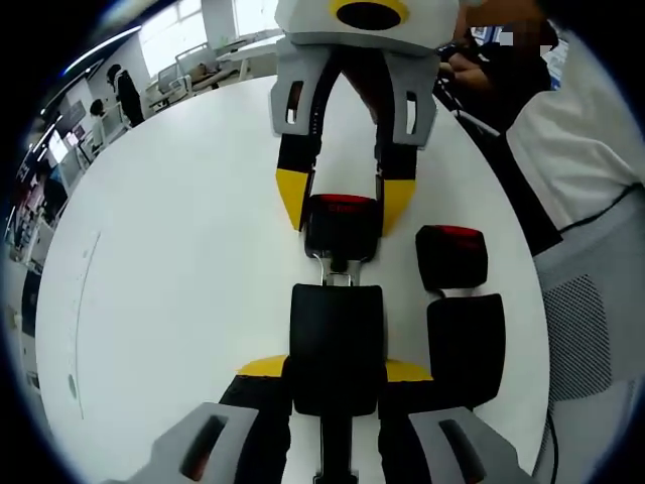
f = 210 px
The estimated depth of the surface at (196,394) from the camera is 10.5 cm.
The estimated depth of the surface at (408,253) from the camera is 15.8 cm.
The estimated depth of the surface at (383,234) from the camera is 14.9 cm.
The estimated depth of the surface at (151,232) from the camera is 16.3 cm.
